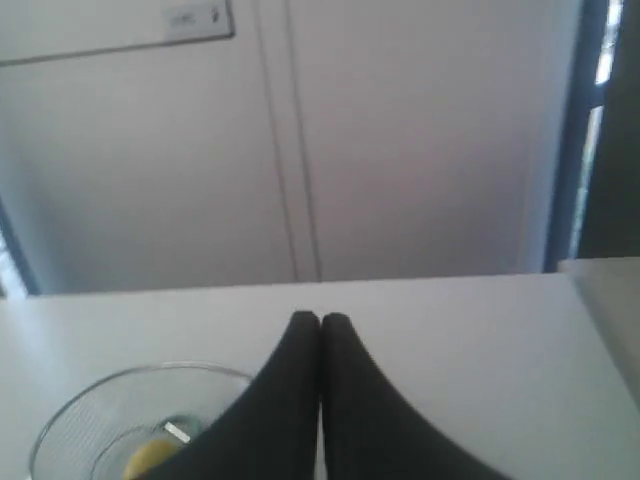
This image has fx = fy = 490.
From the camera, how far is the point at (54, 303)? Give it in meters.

I'd estimate 1.012 meters.

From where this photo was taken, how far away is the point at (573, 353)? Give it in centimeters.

I'd estimate 67.4 centimeters.

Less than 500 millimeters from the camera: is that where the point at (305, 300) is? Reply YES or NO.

NO

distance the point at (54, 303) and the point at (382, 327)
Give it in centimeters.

roughly 67.8 centimeters

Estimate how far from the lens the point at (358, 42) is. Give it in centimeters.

Its depth is about 102.3 centimeters.

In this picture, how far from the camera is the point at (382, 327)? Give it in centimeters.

Close to 78.3 centimeters.

